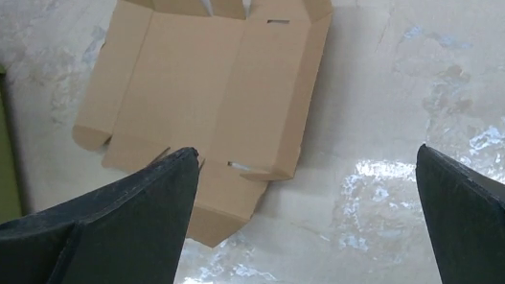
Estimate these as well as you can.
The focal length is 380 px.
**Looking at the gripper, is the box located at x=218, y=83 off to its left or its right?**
left

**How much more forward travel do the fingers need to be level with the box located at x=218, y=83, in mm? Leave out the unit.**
234

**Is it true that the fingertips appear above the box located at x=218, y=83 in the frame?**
no

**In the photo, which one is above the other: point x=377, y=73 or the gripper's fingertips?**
point x=377, y=73

